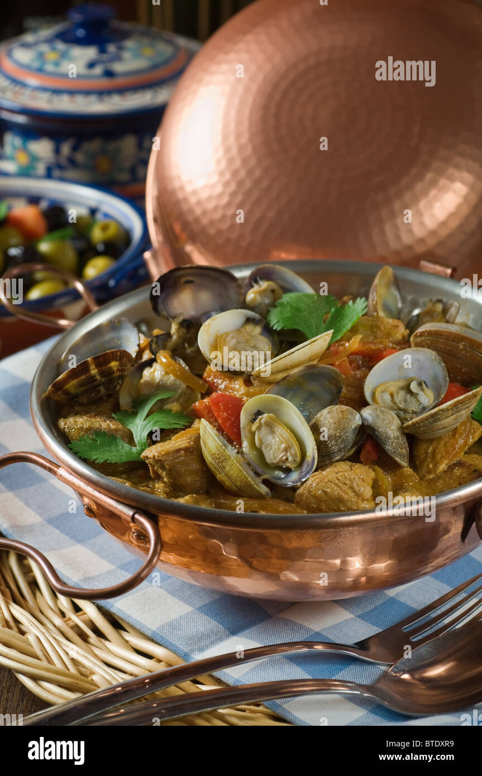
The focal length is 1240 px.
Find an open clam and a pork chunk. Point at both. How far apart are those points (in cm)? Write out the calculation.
Open clam: pixel (195, 292), depth: about 59.9 cm
Pork chunk: pixel (338, 489), depth: about 49.5 cm
Difference across the image: about 10.6 cm
Depth difference = 59.9 - 49.5 = 10.4 cm
Total distance = sqrt(difference across the image^2 + depth difference^2) = sqrt(10.6^2 + 10.4^2) = 14.8 cm
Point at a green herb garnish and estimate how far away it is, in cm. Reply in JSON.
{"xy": [138, 429], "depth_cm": 54.6}
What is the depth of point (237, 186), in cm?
68.9
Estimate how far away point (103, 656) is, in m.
0.524
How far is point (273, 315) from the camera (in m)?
0.584
